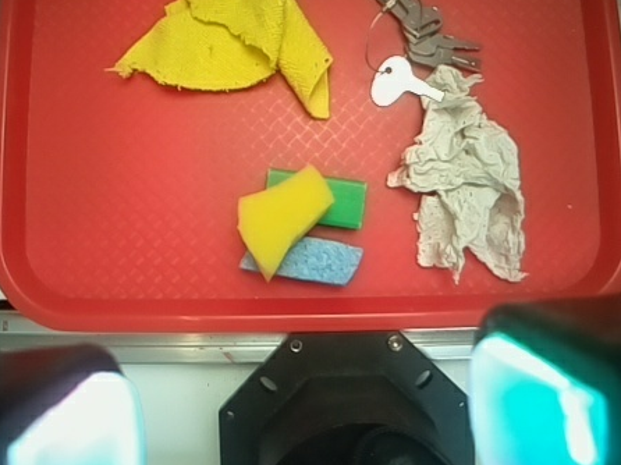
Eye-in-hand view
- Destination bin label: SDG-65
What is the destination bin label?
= The destination bin label is SDG-65.
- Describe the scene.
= A red tray holds a yellow cloth, a bunch of keys, a crumpled off-white paper or cloth, and a small pile of yellow, green and blue pieces. Below the tray are a metal rail and a black mount, with blurry gripper fingers at the lower corners.
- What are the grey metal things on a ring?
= They are keys.
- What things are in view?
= Red tray, yellow cloth, keys, crumpled off-white sheet, yellow piece, green block, blue sponge-like piece.
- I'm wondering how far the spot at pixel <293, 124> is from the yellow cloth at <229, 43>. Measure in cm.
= 6.9
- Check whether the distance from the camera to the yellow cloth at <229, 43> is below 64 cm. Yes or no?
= Yes.
